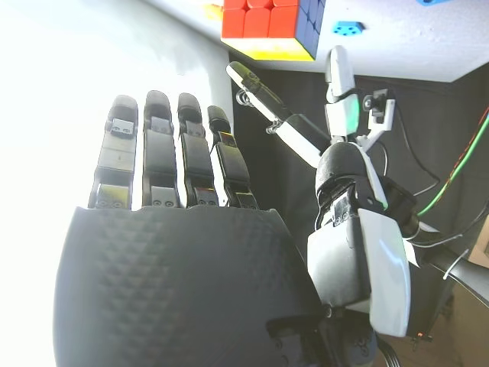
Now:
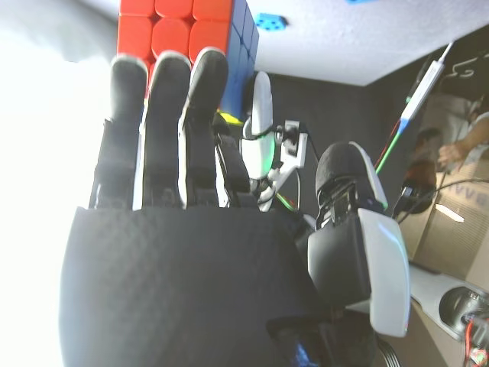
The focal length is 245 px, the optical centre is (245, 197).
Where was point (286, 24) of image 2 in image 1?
[363, 28]
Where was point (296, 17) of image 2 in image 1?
[372, 22]
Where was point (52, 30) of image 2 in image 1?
[170, 50]
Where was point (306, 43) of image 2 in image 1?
[383, 44]
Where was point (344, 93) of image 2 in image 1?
[426, 91]
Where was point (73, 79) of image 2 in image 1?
[181, 88]
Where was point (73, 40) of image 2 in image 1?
[183, 57]
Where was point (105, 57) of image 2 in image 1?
[204, 69]
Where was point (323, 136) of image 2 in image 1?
[401, 136]
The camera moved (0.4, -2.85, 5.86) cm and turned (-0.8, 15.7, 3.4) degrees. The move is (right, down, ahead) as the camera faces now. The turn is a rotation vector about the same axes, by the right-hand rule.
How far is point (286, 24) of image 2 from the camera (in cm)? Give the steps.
Match in image 1: (363, 28)
Lens distortion: too large to triangulate
Estimated depth ≈ 37.8 cm
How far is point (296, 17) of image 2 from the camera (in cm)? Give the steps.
Match in image 1: (372, 22)
Lens distortion: too large to triangulate
Estimated depth ≈ 35.1 cm
